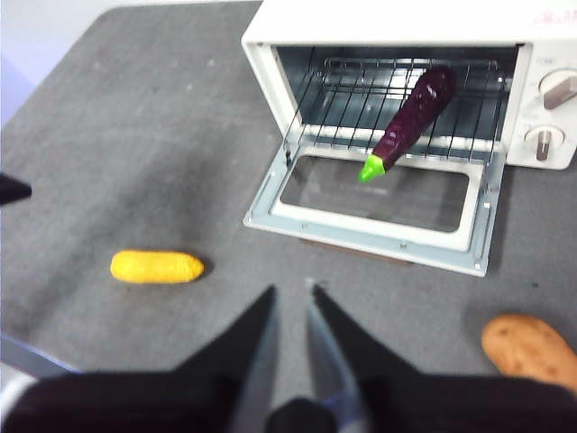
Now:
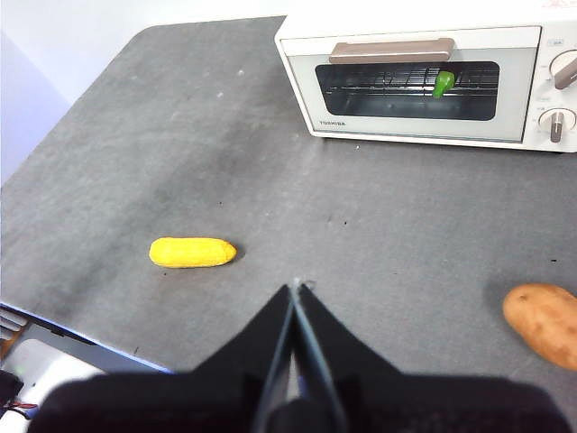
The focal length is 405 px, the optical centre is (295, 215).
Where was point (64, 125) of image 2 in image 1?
[22, 117]
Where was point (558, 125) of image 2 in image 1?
[545, 145]
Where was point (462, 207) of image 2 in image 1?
[441, 223]
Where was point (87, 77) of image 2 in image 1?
[51, 58]
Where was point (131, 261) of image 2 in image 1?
[92, 273]
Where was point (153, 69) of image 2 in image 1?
[118, 55]
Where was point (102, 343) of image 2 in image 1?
[62, 362]
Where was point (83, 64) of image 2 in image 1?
[45, 44]
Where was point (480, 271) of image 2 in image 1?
[458, 294]
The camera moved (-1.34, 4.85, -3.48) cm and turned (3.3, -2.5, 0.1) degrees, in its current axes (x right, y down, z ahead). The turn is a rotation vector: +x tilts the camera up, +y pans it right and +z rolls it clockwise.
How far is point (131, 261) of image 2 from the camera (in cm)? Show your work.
In image 1: (92, 273)
Lens distortion: small
With the camera's turn undone = (92, 273) rotated by (-3.3, 2.5, -0.1) degrees = (112, 296)
Disparity in y = 296 - 261 = 35 px
Pixels from centre = 296 - 215 = 81 px
Depth = (focal length * move down - pixels from centre * move ahead) / disparity = (405 * 4.85 - 81 * (-3.48)) / 35 = (1964.25 - (-281.88)) / 35 = 2246.13 / 35 = 64.2 cm
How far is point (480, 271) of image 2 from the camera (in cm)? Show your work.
In image 1: (458, 294)
Lens distortion: small
With the camera's turn undone = (458, 294) rotated by (-3.3, 2.5, -0.1) degrees = (481, 320)
Disparity in y = 320 - 271 = 49 px
Pixels from centre = 320 - 215 = 105 px
Depth = (focal length * move down - pixels from centre * move ahead) / disparity = (405 * 4.85 - 105 * (-3.48)) / 49 = (1964.25 - (-365.4)) / 49 = 2329.65 / 49 = 47.5 cm
